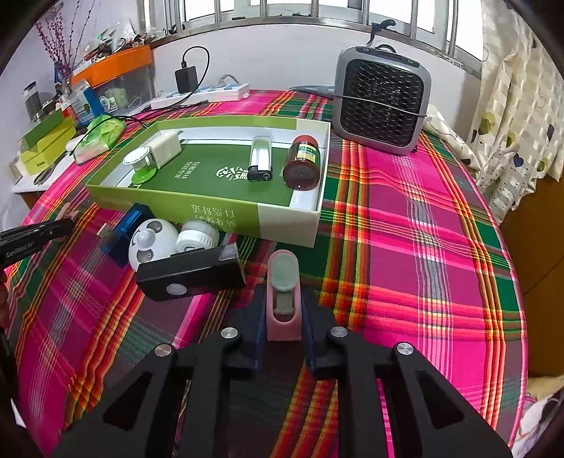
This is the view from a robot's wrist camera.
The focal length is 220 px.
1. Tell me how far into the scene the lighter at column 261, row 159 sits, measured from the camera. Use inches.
7.9 inches
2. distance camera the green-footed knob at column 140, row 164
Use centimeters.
18.8 centimeters
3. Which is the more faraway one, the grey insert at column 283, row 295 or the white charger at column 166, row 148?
the white charger
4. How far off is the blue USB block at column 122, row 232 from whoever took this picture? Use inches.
5.3 inches
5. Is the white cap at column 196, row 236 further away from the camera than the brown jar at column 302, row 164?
no
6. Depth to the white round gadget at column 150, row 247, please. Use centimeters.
12.8 centimeters
